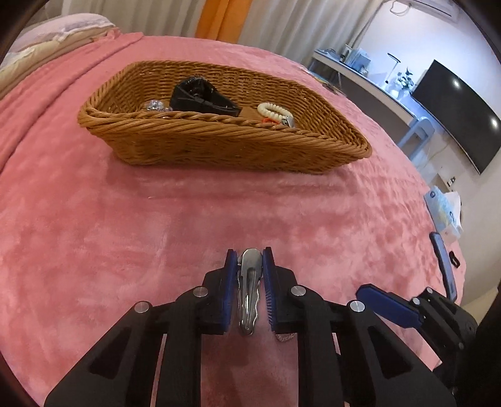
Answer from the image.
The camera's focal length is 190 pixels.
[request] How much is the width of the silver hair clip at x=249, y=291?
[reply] 1.3 cm.
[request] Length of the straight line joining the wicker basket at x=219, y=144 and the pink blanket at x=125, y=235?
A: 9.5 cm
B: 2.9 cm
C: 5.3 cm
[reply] A
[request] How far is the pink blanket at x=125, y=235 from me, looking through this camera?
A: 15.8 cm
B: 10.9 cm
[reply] B
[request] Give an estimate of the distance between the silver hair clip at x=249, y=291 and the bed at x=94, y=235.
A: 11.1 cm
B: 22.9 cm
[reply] A
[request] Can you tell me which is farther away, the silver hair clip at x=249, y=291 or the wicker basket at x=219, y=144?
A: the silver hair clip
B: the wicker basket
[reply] B
